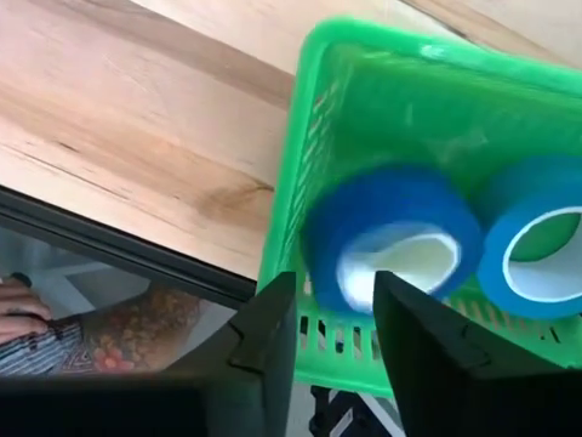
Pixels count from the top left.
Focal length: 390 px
(1) Does the end effector have to travel left to line up with the blue tape roll at (553,287)?
(a) Yes
(b) No
Solution: (b) No
(2) Relative to the hand, does the green basket at (410,97) fall on the left or right?
(a) right
(b) left
Solution: (a) right
(3) Figure out if the end effector must move up or down in its own image frame to point at the blue tape roll at (553,287).
(a) up
(b) down
Solution: (b) down
